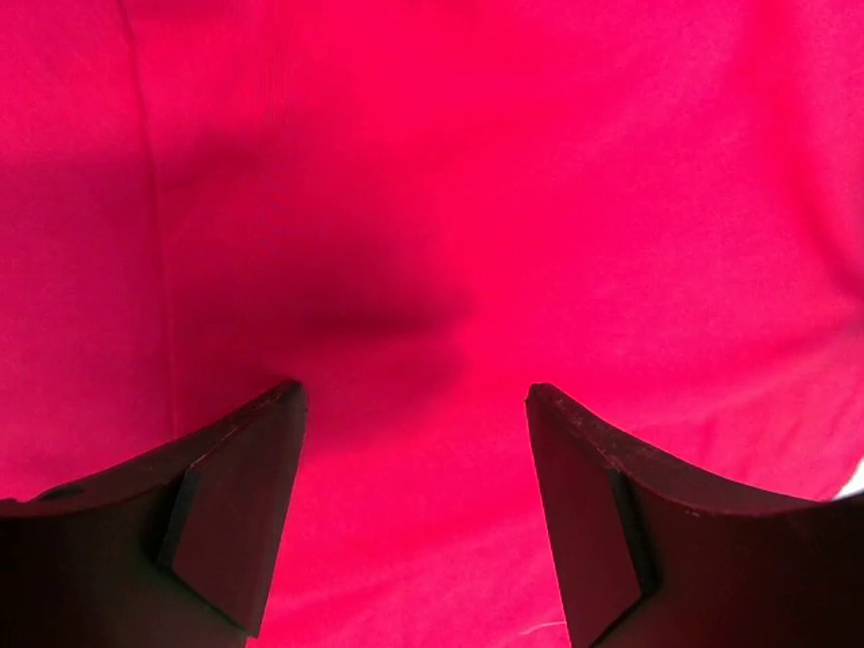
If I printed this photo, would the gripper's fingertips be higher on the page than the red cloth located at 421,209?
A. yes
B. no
B
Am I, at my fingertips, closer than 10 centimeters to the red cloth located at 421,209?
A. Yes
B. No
A
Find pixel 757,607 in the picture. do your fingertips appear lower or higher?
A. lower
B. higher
B
